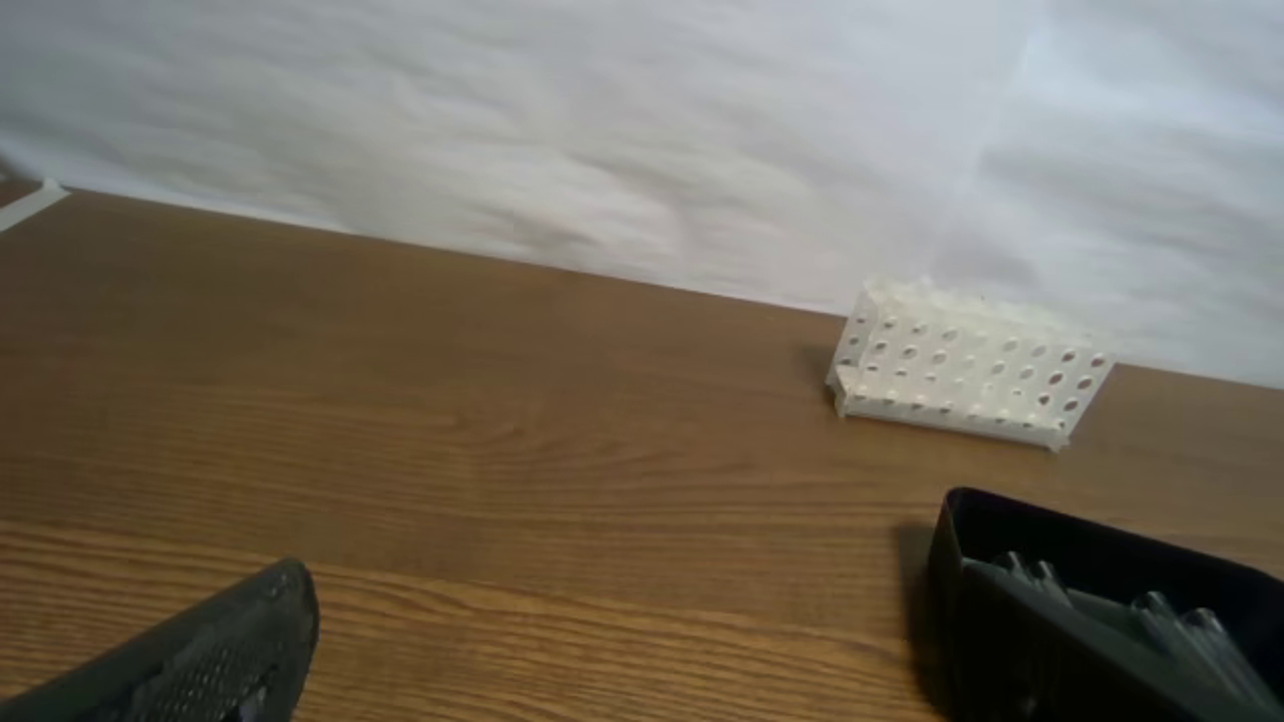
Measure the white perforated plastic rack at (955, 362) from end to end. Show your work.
Physical size: about 18.7 cm
Edge pixels: (839, 343), (1098, 385)
Apparent size = sqrt((1098 - 839)^2 + (385 - 343)^2) = 262 px
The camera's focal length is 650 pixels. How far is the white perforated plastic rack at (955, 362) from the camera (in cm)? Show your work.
Depth = focal length * physical size / apparent size = 650 * 18.7 / 262 = 46.4 cm
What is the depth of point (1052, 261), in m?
0.612
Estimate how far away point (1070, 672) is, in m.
0.068
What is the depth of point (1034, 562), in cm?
36.2
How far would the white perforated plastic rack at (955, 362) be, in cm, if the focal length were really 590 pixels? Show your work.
Depth = focal length * physical size / apparent size = 590 * 18.7 / 262 = 42.1 cm
